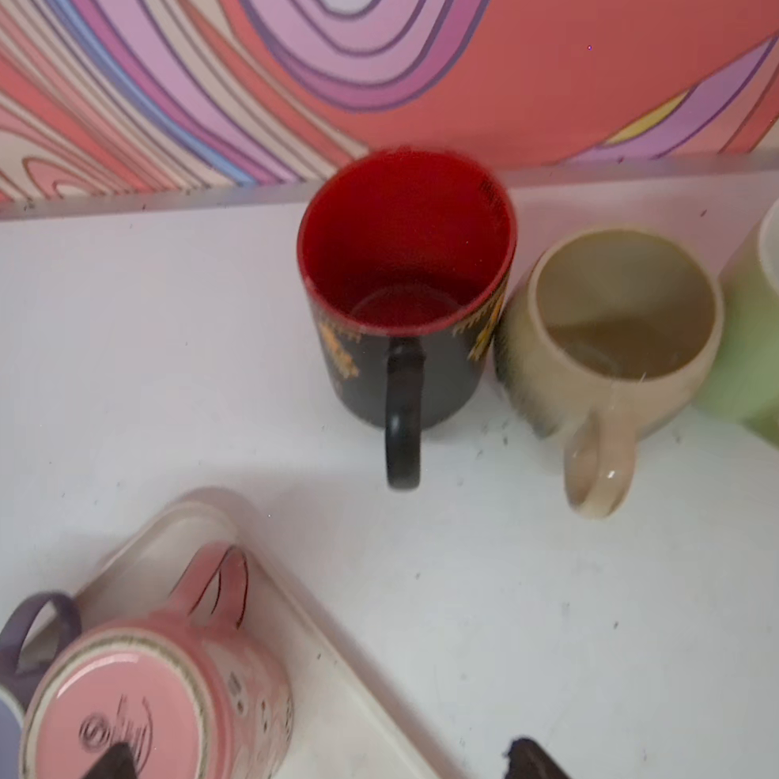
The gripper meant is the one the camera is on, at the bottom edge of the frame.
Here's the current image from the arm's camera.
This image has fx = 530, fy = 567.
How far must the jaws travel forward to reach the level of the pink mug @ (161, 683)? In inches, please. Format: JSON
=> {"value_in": 3.3}
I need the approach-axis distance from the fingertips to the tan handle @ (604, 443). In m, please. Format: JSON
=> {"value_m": 0.159}
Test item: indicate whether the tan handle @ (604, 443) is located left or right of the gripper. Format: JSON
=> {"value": "right"}
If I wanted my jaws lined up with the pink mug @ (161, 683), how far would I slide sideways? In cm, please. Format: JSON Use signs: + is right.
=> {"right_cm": -5.5}
